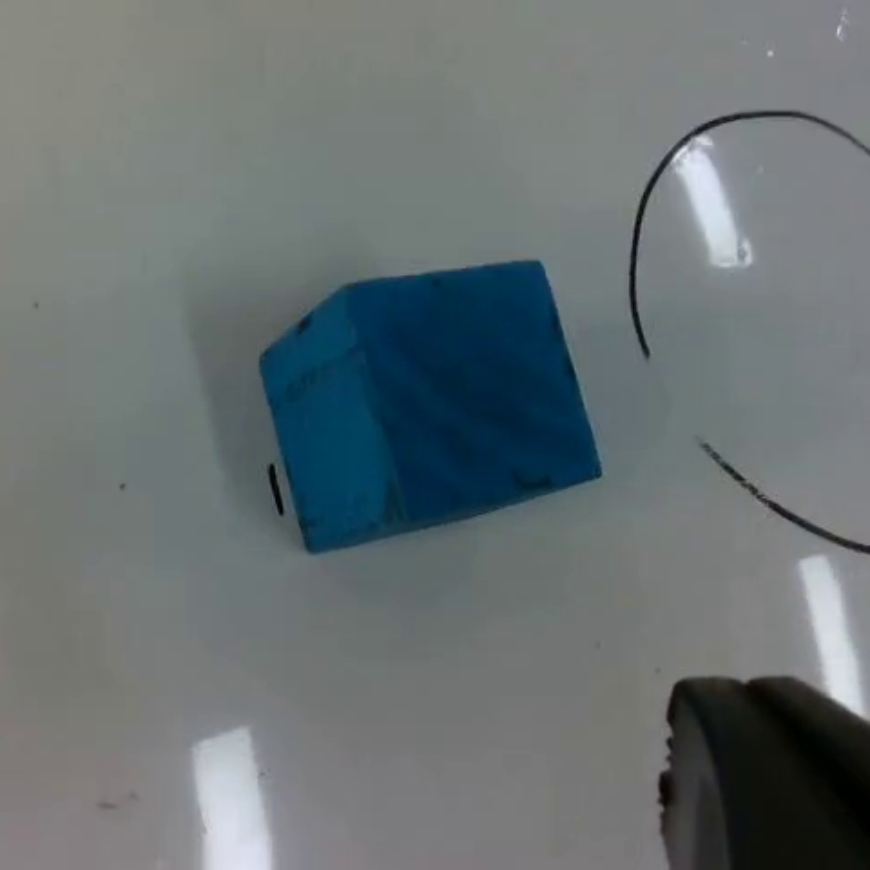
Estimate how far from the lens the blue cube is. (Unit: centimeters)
22.3
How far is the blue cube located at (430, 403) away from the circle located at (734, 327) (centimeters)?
15.0
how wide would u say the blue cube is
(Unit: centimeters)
6.9
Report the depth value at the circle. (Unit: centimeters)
33.0
